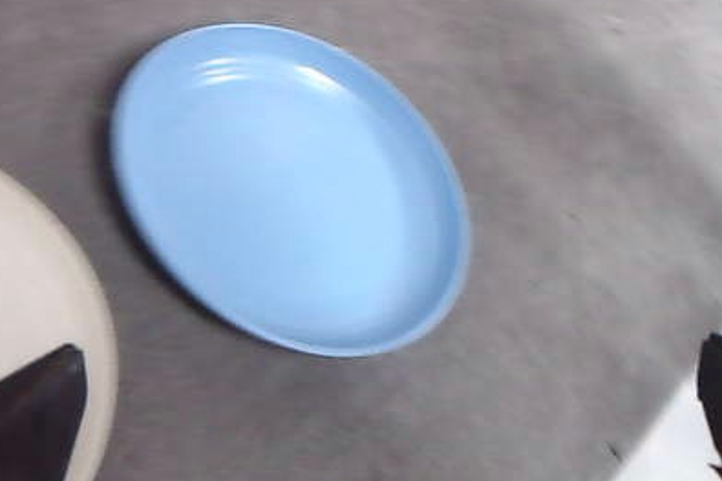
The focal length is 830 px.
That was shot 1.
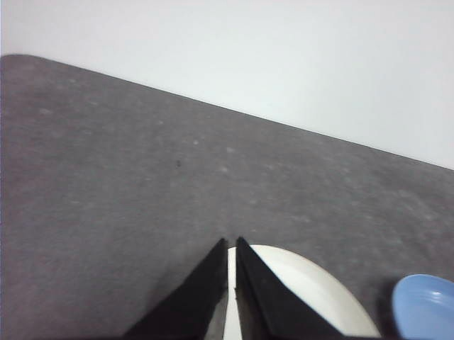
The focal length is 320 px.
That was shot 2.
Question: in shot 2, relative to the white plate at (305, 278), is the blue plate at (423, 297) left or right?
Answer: right

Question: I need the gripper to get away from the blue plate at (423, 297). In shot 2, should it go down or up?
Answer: up

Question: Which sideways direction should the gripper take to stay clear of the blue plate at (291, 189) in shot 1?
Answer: right

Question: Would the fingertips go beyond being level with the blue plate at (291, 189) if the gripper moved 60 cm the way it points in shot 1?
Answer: yes

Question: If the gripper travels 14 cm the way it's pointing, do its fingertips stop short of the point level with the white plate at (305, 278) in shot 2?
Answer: yes

